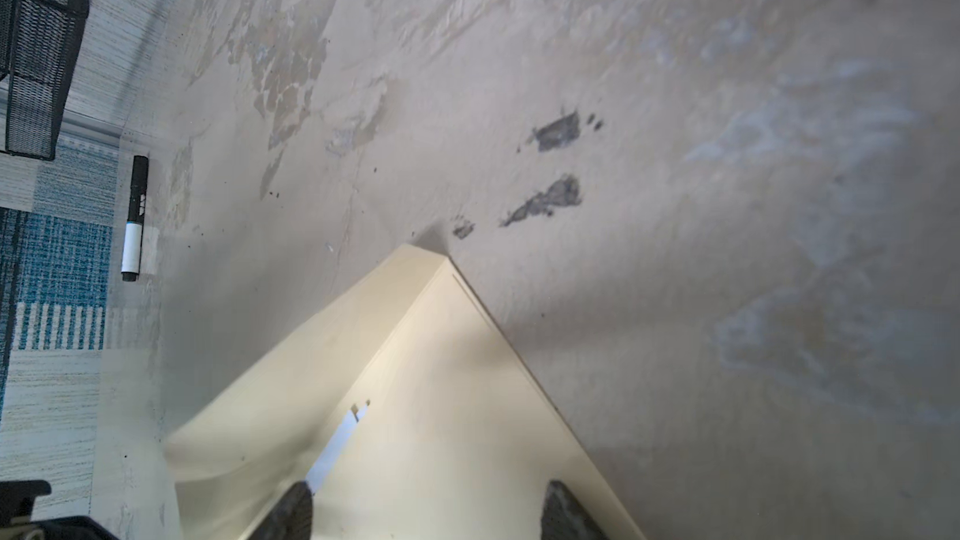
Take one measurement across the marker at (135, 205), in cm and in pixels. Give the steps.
Actual size ≈ 14.8 cm
Endpoints: (129, 281), (140, 155)
Size in the image = √((140 − 129)² + (281 − 155)²) = 126 px
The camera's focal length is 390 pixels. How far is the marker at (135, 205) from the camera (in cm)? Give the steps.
Depth = focal length × actual size ÷ size in the image = 390 × 14.8 ÷ 126 = 45.8 cm
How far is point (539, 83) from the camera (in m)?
0.115
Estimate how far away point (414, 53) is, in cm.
15.6
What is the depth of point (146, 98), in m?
0.545
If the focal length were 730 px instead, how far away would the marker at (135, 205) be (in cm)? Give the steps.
Depth = focal length × actual size ÷ size in the image = 730 × 14.8 ÷ 126 = 85.7 cm
